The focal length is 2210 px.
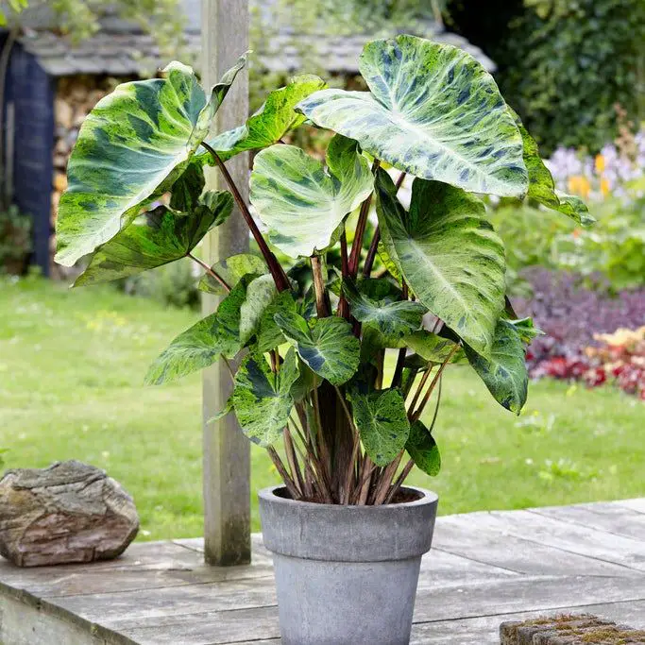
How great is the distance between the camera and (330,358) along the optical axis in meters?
4.44

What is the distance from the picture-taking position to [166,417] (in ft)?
36.2

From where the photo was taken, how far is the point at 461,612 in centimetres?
544

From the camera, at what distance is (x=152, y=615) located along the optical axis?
17.6 feet

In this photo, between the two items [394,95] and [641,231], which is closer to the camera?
[394,95]

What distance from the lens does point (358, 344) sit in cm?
454

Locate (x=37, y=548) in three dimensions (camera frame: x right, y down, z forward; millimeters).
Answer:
(-791, 626, 6139)

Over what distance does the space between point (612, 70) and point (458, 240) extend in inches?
719

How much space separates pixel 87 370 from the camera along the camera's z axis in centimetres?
1284

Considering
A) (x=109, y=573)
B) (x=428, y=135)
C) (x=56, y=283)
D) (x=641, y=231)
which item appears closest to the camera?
(x=428, y=135)

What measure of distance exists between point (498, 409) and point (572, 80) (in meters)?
11.2

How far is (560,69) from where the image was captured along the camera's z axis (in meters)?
22.3

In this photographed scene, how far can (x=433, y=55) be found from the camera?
4.69 m

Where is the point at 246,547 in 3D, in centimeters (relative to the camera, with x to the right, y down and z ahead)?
(-21, 63, 623)

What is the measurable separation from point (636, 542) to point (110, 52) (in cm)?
1413

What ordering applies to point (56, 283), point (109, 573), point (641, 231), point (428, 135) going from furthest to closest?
point (56, 283)
point (641, 231)
point (109, 573)
point (428, 135)

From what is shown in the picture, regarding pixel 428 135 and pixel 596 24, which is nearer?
pixel 428 135

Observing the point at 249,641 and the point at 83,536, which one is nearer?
the point at 249,641

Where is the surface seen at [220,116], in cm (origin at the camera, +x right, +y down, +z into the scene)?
(-28, -56, 604)

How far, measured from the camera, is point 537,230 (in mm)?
15609

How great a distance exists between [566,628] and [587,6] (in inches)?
714

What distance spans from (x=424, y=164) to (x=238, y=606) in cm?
175

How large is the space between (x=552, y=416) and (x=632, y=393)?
5.15ft
